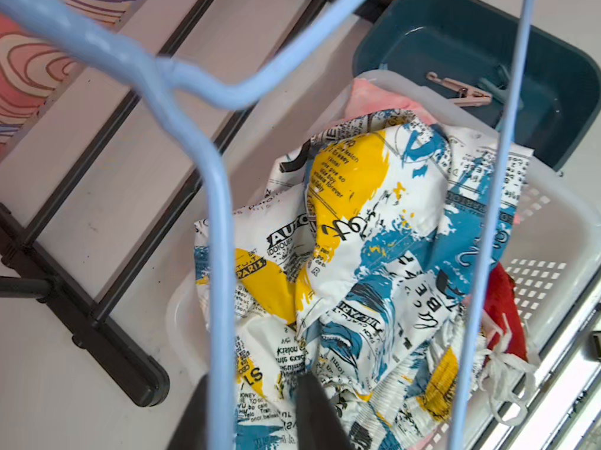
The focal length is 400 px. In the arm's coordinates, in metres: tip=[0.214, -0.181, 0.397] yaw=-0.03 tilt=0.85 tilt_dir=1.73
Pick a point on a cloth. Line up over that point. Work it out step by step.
Cloth: pixel (356, 241)
Where the gripper would land: (321, 351)
Error right in the picture ~ 0.035 m
Error up in the picture ~ 0.078 m
Picture right, in the arm's axes = (cos(yaw), sin(yaw)) = (cos(-0.03), sin(-0.03)) = (1.000, -0.030)
Picture up, in the arm's axes = (-sin(yaw), cos(yaw)) = (0.030, 1.000)
Move = error right * picture right + error up * picture up = 0.035 * (1.000, -0.030) + 0.078 * (0.030, 1.000) = (0.037, 0.077) m
Target = tip + move = (0.214, -0.181) + (0.037, 0.077) = (0.251, -0.104) m
Length of the move = sqrt(0.037**2 + 0.077**2) = 0.085 m
Already lined up (within 0.02 m)? 0.085 >= 0.02, so no
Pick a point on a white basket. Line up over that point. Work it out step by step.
White basket: pixel (552, 256)
Where the gripper would land: (321, 351)
Error right in the picture ~ 0.209 m
Error up in the picture ~ 0.075 m
Picture right, in the arm's axes = (cos(yaw), sin(yaw)) = (cos(-0.03), sin(-0.03)) = (1.000, -0.030)
Picture up, in the arm's axes = (-sin(yaw), cos(yaw)) = (0.030, 1.000)
Move = error right * picture right + error up * picture up = 0.209 * (1.000, -0.030) + 0.075 * (0.030, 1.000) = (0.211, 0.069) m
Target = tip + move = (0.214, -0.181) + (0.211, 0.069) = (0.425, -0.112) m
Length of the move = sqrt(0.211**2 + 0.069**2) = 0.222 m
Already lined up (within 0.02 m)? 0.222 >= 0.02, so no
